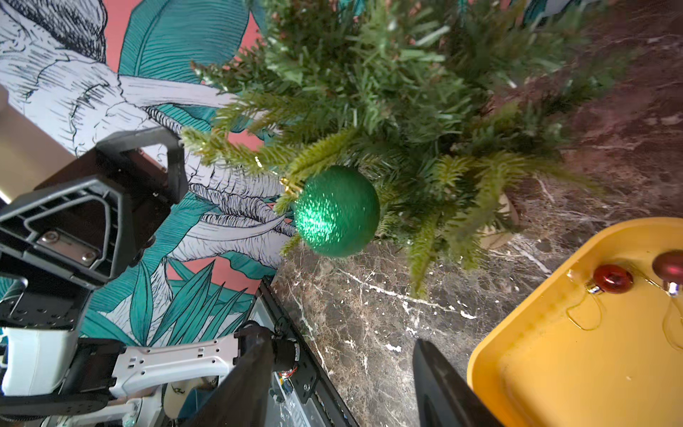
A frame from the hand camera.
Prompt: How far across, left or right, is the tray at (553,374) from the jaws? (Unit: inches) Format: JSON Count right as positive.
Response: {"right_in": 9.4}

Prompt: Work out how the tool tip must move in its own frame to touch the glittery green ball ornament at (338,203). (Unit: inches) Format: JSON Count right and down and forward as positive.
Response: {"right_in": 0.0, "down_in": -1.4, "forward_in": 2.3}

Prompt: Tell me how far into the scene the tray sits, measured from the camera. (Unit: inches) Format: JSON
Response: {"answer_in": 10.4}

Prompt: Camera distance of the red ornament at (613,279)? (Unit: inches) Format: JSON
Response: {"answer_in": 9.5}

Prompt: Should the hand be moved left or right to match up with the red ornament at (613,279)? Format: JSON
Response: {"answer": "right"}

Prompt: In the camera's picture, would you move the gripper up or down to point at the tray? Format: JSON
Response: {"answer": "down"}

